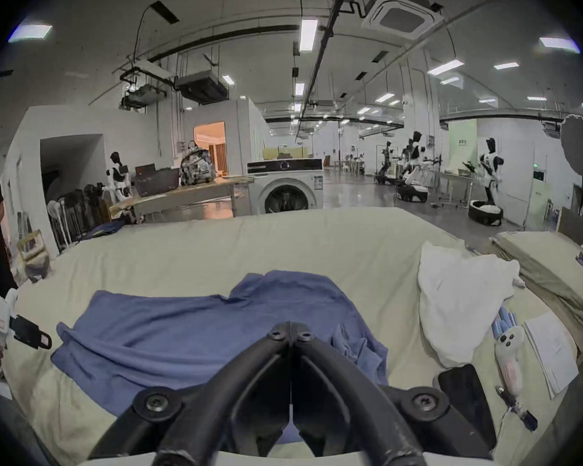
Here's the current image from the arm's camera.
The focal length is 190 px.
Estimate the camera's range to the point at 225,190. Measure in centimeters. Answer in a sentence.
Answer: The point at 225,190 lies at roughly 127.0 centimeters from the camera.
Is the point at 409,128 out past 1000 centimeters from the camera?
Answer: nope
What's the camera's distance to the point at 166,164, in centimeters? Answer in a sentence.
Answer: Seen from the camera, the point at 166,164 lies at a depth of 516.2 centimeters.
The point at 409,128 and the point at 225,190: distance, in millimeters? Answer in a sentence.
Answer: Going straight from the point at 409,128 to the point at 225,190 covers 6645 millimeters.
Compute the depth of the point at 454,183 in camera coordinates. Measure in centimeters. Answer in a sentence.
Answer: Along the camera's viewing axis, the point at 454,183 is 357.2 centimeters out.
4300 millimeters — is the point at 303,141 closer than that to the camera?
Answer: nope
